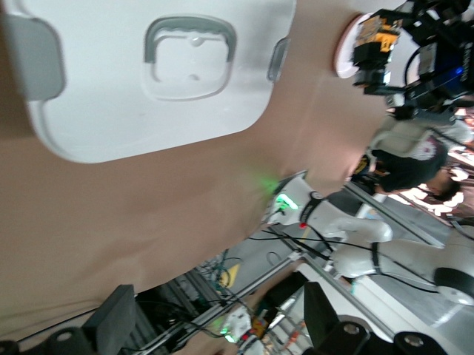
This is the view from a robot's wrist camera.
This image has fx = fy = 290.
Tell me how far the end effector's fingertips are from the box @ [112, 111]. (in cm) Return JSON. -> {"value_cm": 22.8}
